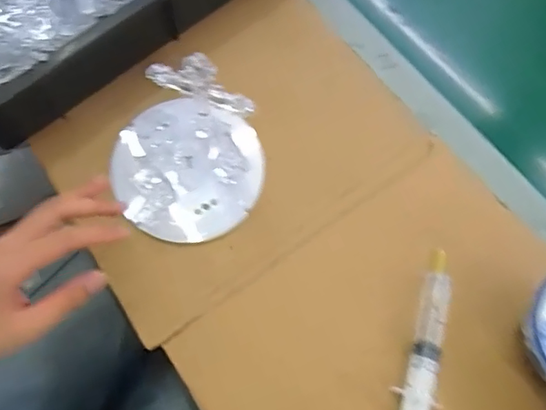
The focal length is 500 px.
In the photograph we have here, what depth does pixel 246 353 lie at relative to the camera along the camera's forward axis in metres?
0.40

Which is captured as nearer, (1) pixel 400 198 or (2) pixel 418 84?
(1) pixel 400 198

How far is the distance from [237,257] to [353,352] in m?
0.11

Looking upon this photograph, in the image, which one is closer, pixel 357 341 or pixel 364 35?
pixel 357 341

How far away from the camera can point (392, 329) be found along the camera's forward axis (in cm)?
41.6

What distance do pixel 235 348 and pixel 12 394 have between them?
8.60 inches

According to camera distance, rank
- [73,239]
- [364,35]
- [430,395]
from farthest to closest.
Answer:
[364,35] → [430,395] → [73,239]

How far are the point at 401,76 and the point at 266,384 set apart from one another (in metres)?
0.31

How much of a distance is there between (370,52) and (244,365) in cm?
31.7

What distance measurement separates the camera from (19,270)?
29.7 centimetres

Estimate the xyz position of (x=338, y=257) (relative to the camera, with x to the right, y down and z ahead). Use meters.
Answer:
(0.052, 0.040, 0.433)

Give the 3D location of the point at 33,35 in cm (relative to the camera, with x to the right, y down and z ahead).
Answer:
(-19.2, -13.5, 36.6)

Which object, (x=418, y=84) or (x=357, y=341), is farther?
(x=418, y=84)

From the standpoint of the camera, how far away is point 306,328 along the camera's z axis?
413mm

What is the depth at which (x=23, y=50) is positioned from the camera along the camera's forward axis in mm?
365

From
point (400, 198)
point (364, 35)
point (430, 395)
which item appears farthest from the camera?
point (364, 35)

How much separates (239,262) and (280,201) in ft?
0.20

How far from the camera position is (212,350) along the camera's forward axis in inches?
15.80

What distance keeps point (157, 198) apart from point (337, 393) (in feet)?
0.66

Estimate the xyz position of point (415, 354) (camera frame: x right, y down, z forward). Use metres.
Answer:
(0.102, 0.106, 0.402)

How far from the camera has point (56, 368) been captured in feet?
1.55

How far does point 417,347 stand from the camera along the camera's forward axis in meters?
0.41

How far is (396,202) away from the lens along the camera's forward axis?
448mm
